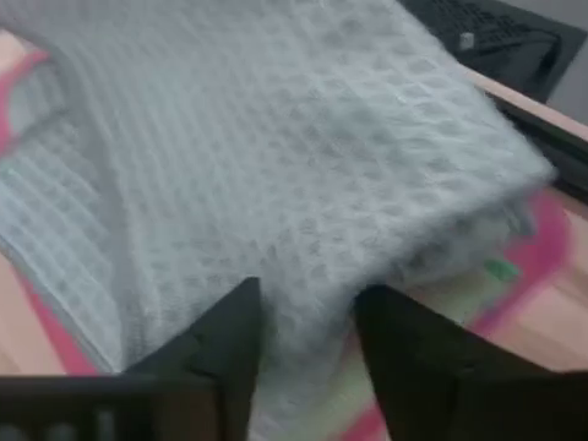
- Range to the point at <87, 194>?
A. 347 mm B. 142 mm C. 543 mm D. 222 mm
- B
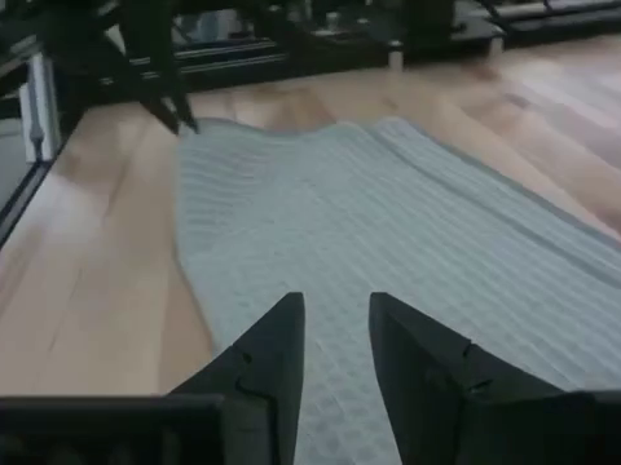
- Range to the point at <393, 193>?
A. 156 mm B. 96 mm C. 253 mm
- C
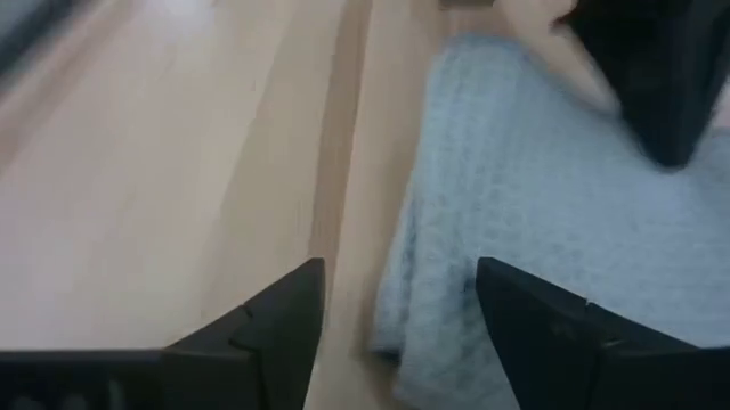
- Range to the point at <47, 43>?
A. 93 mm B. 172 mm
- B
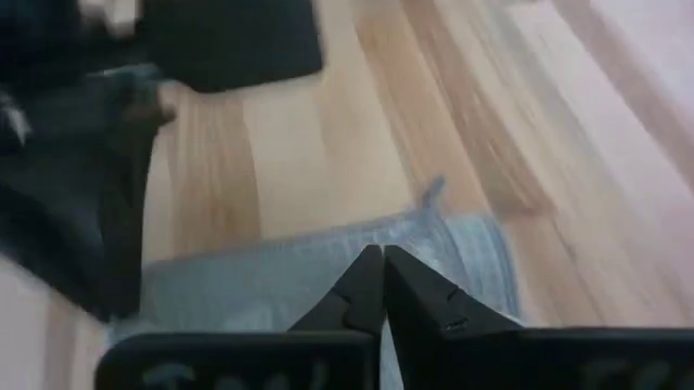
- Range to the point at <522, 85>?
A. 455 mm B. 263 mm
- B
